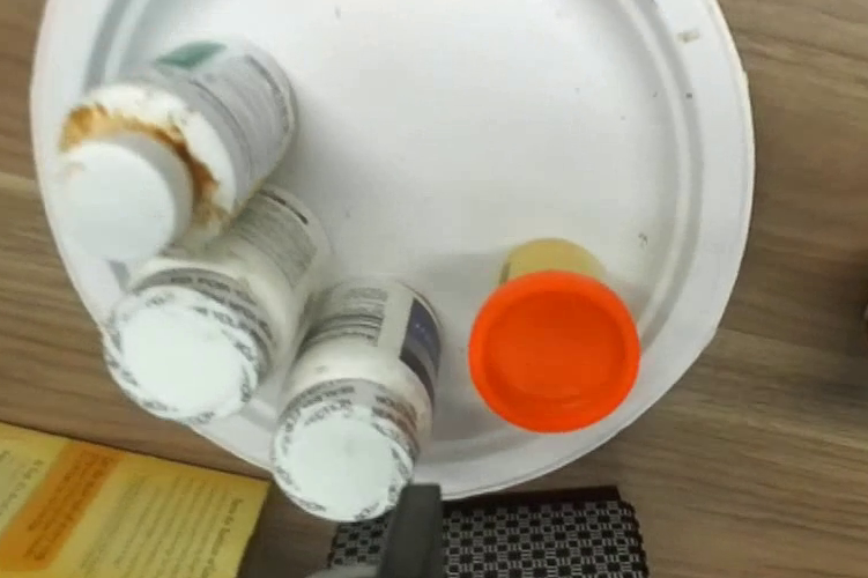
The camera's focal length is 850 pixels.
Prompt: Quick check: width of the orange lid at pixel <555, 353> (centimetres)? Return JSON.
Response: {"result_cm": 5.1}

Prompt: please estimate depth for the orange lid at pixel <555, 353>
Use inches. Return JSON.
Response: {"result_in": 9.8}

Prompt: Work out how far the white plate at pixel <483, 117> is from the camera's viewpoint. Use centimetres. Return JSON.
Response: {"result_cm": 26.7}

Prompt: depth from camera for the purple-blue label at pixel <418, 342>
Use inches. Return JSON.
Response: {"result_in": 10.6}

